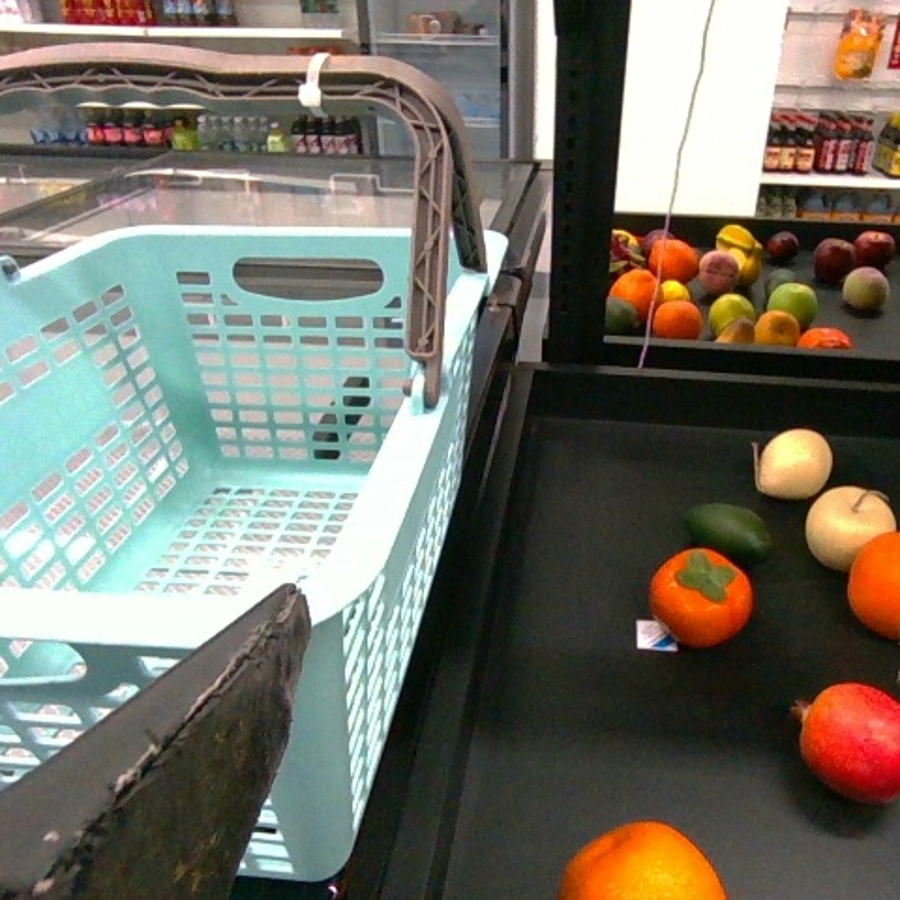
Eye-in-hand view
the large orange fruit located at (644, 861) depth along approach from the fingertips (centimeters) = 17
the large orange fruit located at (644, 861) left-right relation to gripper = right
